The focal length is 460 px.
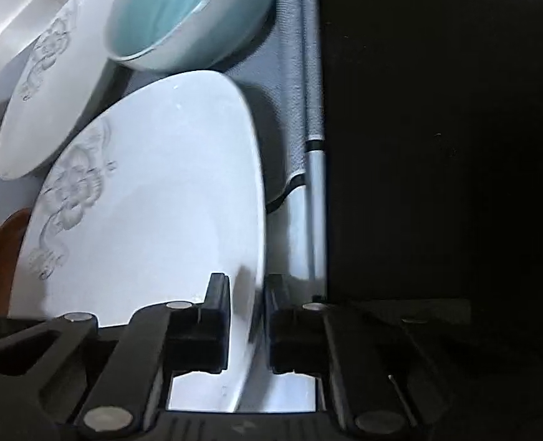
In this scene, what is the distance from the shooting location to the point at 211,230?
0.19 m

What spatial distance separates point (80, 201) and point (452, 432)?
0.24 metres

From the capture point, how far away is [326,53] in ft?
0.68

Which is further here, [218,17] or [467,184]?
[218,17]

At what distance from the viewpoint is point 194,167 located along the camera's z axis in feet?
0.67

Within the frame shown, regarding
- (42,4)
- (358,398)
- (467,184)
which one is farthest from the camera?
(42,4)

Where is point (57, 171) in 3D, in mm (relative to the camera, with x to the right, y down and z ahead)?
(-138, -30, 279)

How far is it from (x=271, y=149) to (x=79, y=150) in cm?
13.3

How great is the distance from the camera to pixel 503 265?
13.8 centimetres

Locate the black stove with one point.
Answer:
(511, 131)

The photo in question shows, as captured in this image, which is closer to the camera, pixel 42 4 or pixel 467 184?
pixel 467 184

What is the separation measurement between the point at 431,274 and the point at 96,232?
0.571ft

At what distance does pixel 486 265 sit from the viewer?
0.462ft

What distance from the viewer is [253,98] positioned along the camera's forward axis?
9.09 inches

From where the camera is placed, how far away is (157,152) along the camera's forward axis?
223 millimetres

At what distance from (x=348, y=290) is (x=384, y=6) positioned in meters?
0.13

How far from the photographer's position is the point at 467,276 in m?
0.14

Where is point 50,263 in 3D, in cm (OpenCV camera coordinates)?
(-13.1, 2.8, 25.7)
